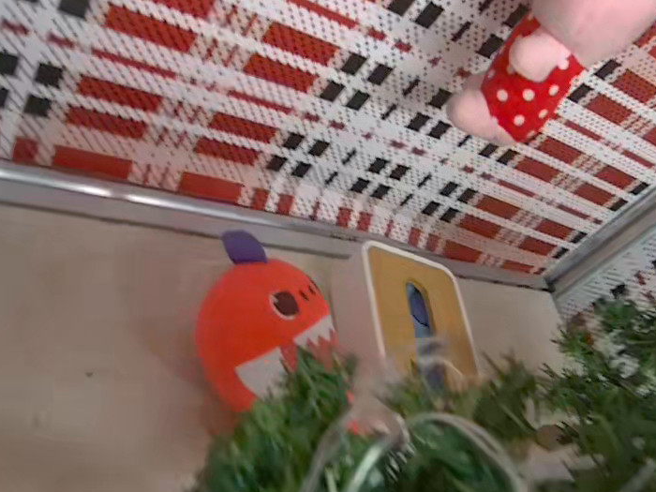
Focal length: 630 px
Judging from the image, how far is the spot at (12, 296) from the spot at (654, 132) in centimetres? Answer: around 69.3 cm
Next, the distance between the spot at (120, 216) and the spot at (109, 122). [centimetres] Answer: around 7.6 cm
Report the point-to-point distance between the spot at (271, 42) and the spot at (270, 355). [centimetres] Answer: around 24.1 cm
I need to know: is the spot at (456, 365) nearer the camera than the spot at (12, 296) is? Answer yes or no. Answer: no
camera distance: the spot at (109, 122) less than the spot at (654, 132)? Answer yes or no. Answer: yes
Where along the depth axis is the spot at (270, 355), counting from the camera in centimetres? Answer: around 43.6 cm
